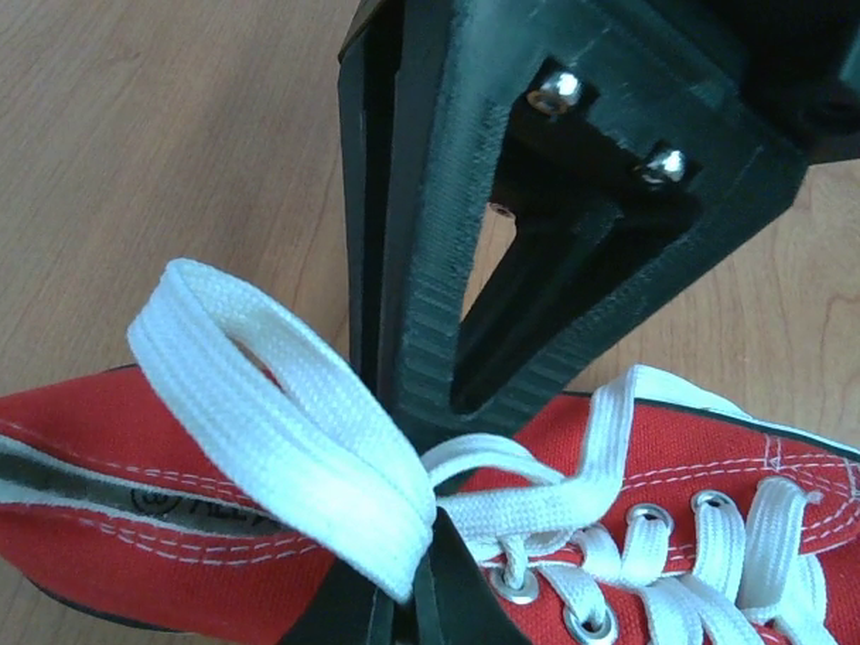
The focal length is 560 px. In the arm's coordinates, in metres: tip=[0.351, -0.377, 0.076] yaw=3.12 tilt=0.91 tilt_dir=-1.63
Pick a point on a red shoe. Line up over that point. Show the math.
Red shoe: at (85, 481)
Spot straight below the gripper: (406, 541)
Error right in the image: about -0.061 m
Error up in the image: about 0.011 m
Image right, in the arm's axes = (cos(yaw), sin(yaw)) = (cos(3.12), sin(3.12)) = (-1.000, 0.022)
Image up, in the arm's axes = (-sin(yaw), cos(yaw)) = (-0.022, -1.000)
Move = error right * image right + error up * image up = -0.061 * (-1.000, 0.022) + 0.011 * (-0.022, -1.000) = (0.061, -0.012) m
New position = tip + move = (0.351, -0.377) + (0.061, -0.012) = (0.412, -0.389) m
Distance to move = sqrt(0.061^2 + (-0.012)^2) = 0.062 m
Lined up already (within 0.02 m)? 0.062 >= 0.02, so no
